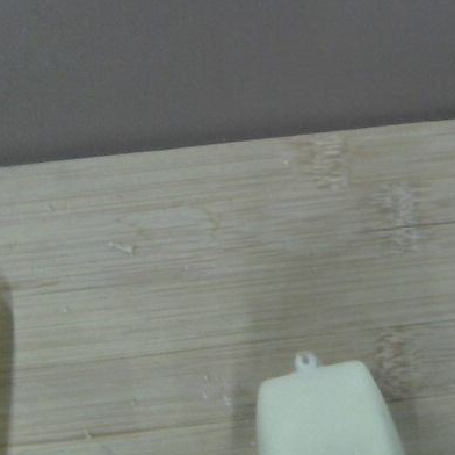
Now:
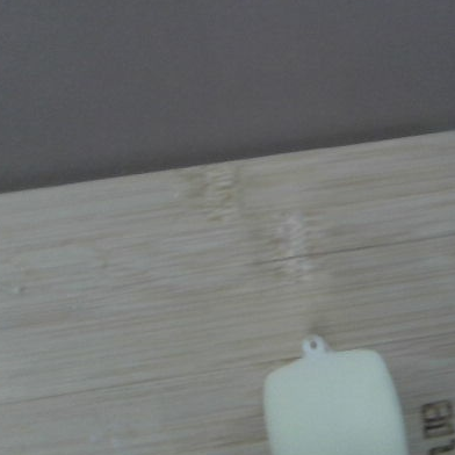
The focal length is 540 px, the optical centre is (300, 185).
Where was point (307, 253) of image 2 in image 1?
[415, 223]
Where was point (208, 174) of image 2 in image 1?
[318, 142]
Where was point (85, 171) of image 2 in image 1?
[189, 139]
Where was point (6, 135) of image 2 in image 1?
[113, 101]
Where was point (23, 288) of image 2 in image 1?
[136, 248]
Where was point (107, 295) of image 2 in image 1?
[218, 257]
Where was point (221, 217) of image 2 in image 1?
[330, 184]
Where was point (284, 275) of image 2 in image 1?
[393, 244]
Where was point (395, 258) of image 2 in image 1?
out of view
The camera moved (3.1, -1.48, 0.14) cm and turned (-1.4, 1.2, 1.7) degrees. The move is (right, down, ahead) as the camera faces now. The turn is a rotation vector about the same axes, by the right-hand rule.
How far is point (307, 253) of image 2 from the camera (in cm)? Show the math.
Match in image 1: (415, 223)
Lens distortion: small
With the camera's turn undone = (415, 223) rotated by (1.4, -1.2, -1.7) degrees = (404, 206)
Disparity in x = 404 - 307 = 97 px
Pixels from centre = 404 - 300 = 104 px
Depth = (focal length * move right - pixels from centre * move ahead) / disparity = (540 * 3.1 - 104 * 0.14) / 97 = (1674 - 14.56) / 97 = 1659.44 / 97 = 17.1 cm
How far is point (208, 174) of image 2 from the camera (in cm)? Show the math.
Match in image 1: (318, 142)
Lens distortion: small
With the camera's turn undone = (318, 142) rotated by (1.4, -1.2, -1.7) degrees = (305, 128)
Disparity in x = 305 - 208 = 97 px
Pixels from centre = 305 - 300 = 5 px
Depth = (focal length * move right - pixels from centre * move ahead) / disparity = (540 * 3.1 - 5 * 0.14) / 97 = (1674 - 0.7) / 97 = 1673.3 / 97 = 17.3 cm
